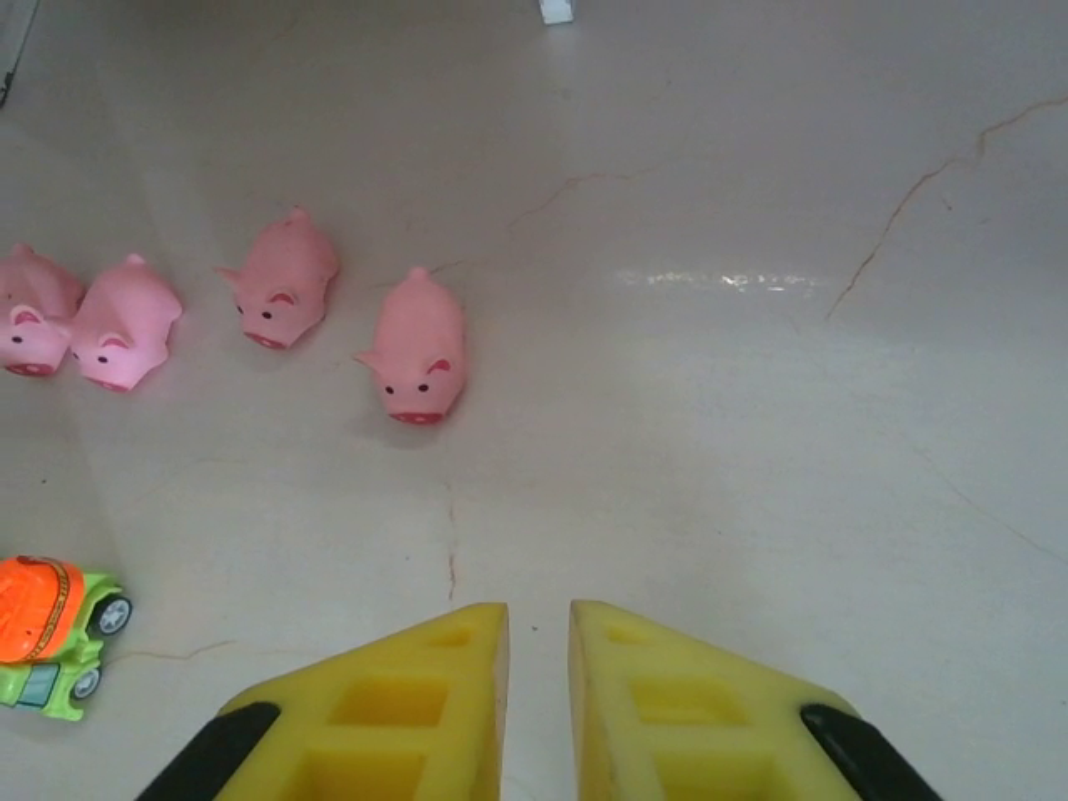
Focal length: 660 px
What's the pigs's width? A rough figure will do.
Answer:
It measures about 3 cm.
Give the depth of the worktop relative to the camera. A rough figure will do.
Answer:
Looks like 21 cm.
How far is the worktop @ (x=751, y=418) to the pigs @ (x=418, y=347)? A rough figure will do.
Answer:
Just about 11 cm.
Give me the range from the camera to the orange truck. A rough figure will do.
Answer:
Roughly 20 cm.
